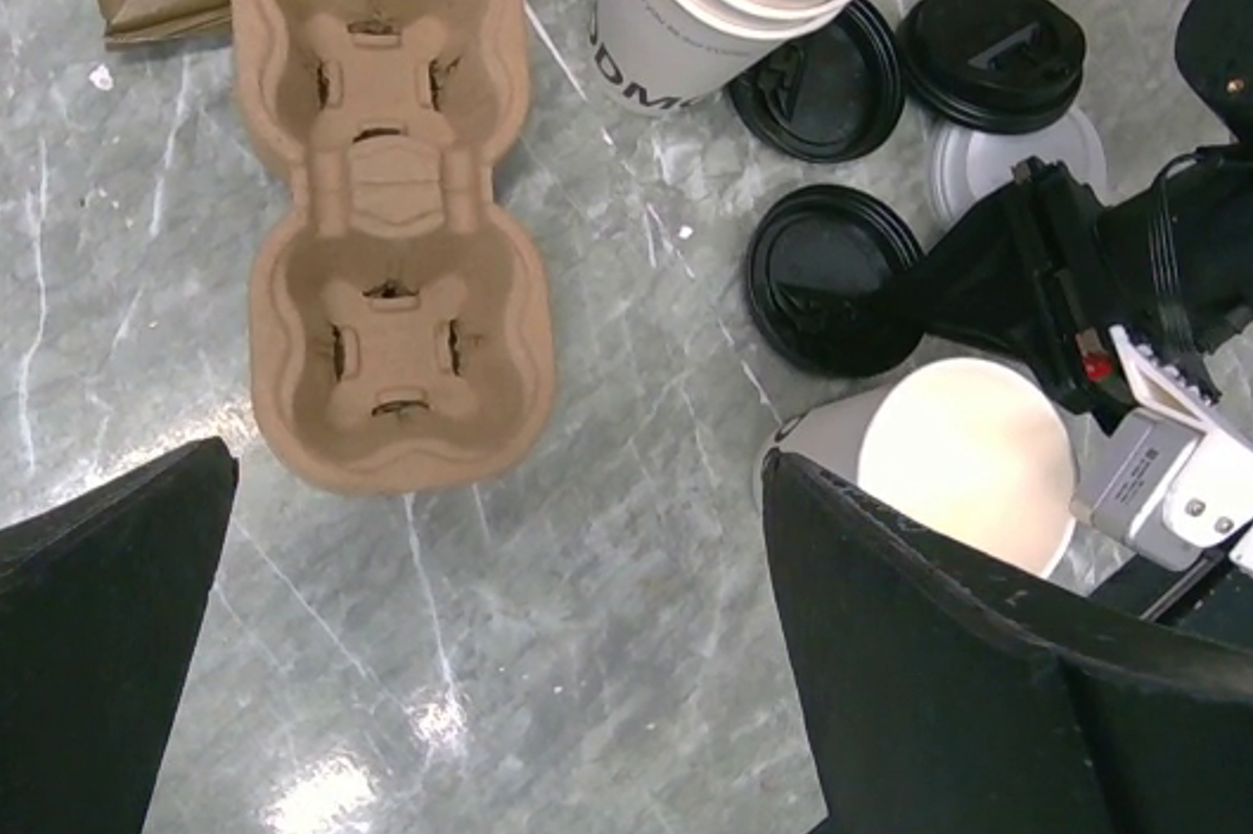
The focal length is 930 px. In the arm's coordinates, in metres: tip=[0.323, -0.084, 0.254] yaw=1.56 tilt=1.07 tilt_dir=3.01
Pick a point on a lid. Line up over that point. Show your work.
Lid: pixel (993, 55)
Where the gripper would land: (406, 494)
Offset right in the picture ≈ 0.274 m
Offset up in the picture ≈ 0.213 m
Picture right, in the arm's axes = (cos(yaw), sin(yaw)) = (cos(1.56), sin(1.56)) = (0.011, 1.000)
Picture up, in the arm's axes = (-sin(yaw), cos(yaw)) = (-1.000, 0.011)
Move = offset right × picture right + offset up × picture up = 0.274 × (0.011, 1.000) + 0.213 × (-1.000, 0.011) = (-0.210, 0.276) m
New position = tip + move = (0.323, -0.084) + (-0.210, 0.276) = (0.113, 0.192) m
Distance to move = √((-0.210)² + 0.276²) = 0.347 m
Lined up before moving (within 0.02 m)? 0.347 ≥ 0.02, so no
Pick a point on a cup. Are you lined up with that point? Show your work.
Cup: pixel (955, 446)
Where the gripper would land: (406, 494)
Offset right in the picture ≈ 0.191 m
Offset up in the picture ≈ 0.019 m
Picture right, in the arm's axes = (cos(yaw), sin(yaw)) = (cos(1.56), sin(1.56)) = (0.011, 1.000)
Picture up, in the arm's axes = (-sin(yaw), cos(yaw)) = (-1.000, 0.011)
Move = offset right × picture right + offset up × picture up = 0.191 × (0.011, 1.000) + 0.019 × (-1.000, 0.011) = (-0.017, 0.191) m
New position = tip + move = (0.323, -0.084) + (-0.017, 0.191) = (0.306, 0.107) m
Distance to move = √((-0.017)² + 0.191²) = 0.192 m
Lined up (within 0.02 m)? 0.192 ≥ 0.02, so no
